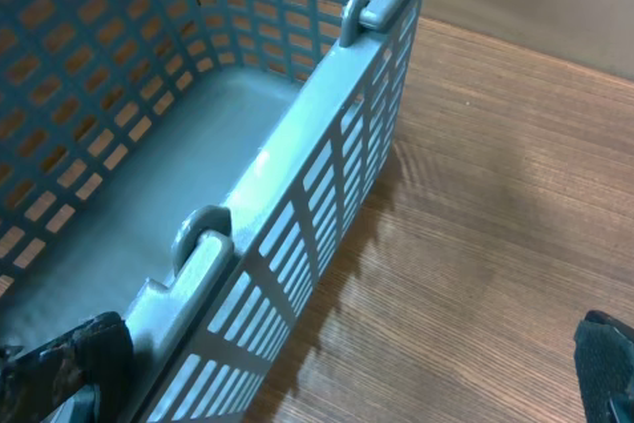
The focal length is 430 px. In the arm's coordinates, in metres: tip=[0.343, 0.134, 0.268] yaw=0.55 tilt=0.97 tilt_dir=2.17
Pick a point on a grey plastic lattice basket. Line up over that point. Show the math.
Grey plastic lattice basket: at (99, 37)
Spot straight below the gripper: (376, 400)
Offset right in the image ≈ -0.224 m
Offset up in the image ≈ 0.259 m
Image right, in the arm's axes = (cos(yaw), sin(yaw)) = (cos(0.55), sin(0.55)) = (0.853, 0.523)
Image up, in the arm's axes = (-sin(yaw), cos(yaw)) = (-0.523, 0.853)
Move = offset right × image right + offset up × image up = -0.224 × (0.853, 0.523) + 0.259 × (-0.523, 0.853) = (-0.327, 0.104) m
New position = tip + move = (0.343, 0.134) + (-0.327, 0.104) = (0.016, 0.238) m
Length of the move = √((-0.327)² + 0.104²) = 0.343 m
Lined up before the move (within 0.02 m)? 0.343 ≥ 0.02, so no
